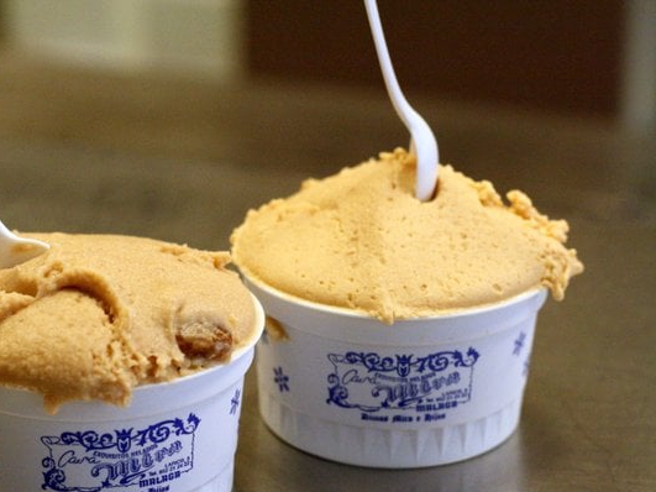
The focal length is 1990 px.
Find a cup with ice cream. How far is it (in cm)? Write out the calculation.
Position in the image: (399, 310)
Edge pixels: (258, 385), (565, 224)
Apparent size = sqrt((565 - 258)**2 + (385 - 224)**2) = 347 px
Real size ~ 9.5 cm
Distance from the camera = focal length * real size / apparent size = 1990 * 9.5 / 347 = 54.5 cm
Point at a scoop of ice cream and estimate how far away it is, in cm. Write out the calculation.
Position in the image: (404, 242)
Edge pixels: (231, 237), (575, 252)
Apparent size = sqrt((575 - 231)**2 + (252 - 237)**2) = 344 px
Real size ~ 9.5 cm
Distance from the camera = focal length * real size / apparent size = 1990 * 9.5 / 344 = 55.0 cm
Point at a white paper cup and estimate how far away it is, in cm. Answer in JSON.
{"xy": [96, 456], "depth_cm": 49.3}
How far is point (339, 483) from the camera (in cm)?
54.6
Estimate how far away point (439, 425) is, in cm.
55.1
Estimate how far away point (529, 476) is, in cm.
55.0
